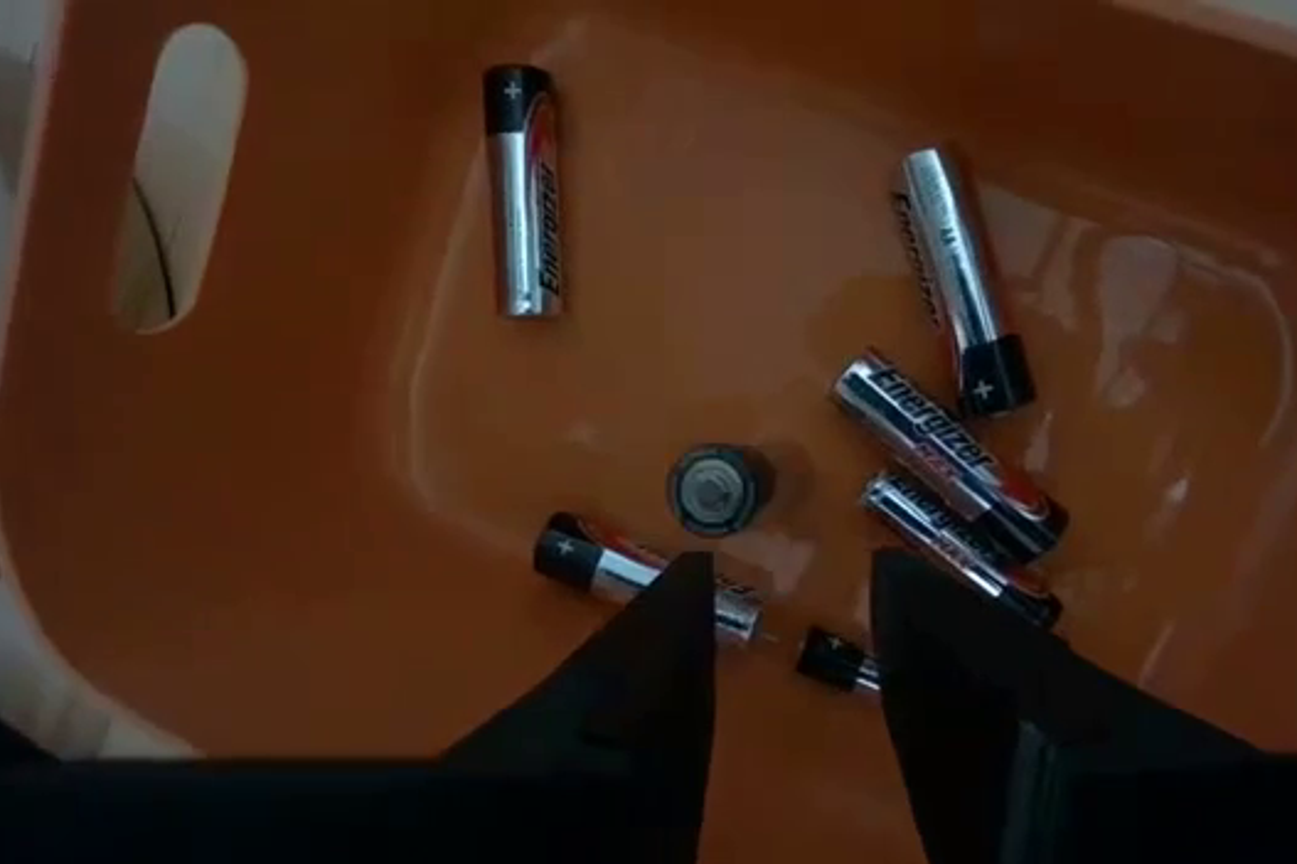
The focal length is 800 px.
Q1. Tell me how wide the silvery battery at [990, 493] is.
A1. 1.2 centimetres

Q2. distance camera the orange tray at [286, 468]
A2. 15.3 centimetres

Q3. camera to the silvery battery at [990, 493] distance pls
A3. 14.4 centimetres

